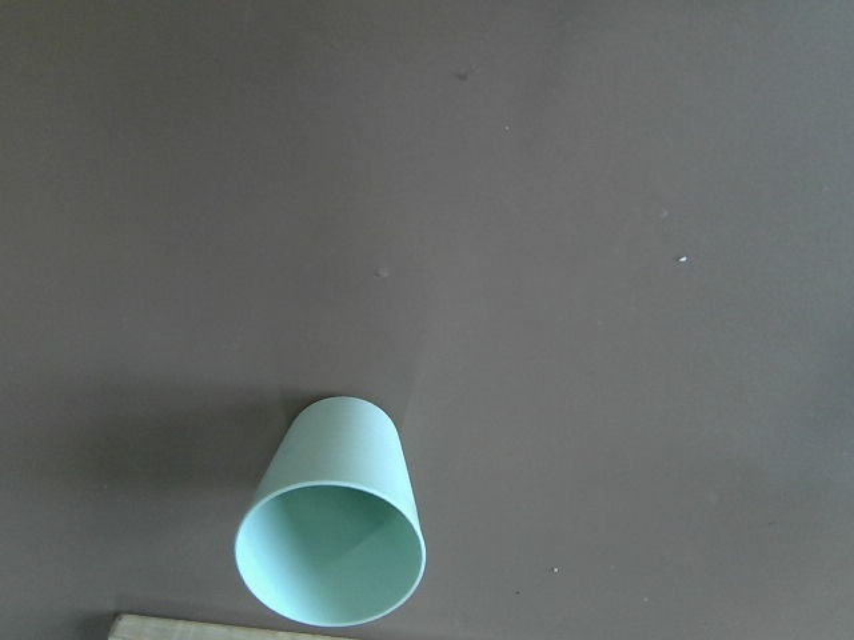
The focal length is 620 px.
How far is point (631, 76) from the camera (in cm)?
26.1
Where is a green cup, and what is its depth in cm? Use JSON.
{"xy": [335, 535], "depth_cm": 29.7}
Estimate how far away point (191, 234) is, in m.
0.277
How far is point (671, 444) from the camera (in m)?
0.337
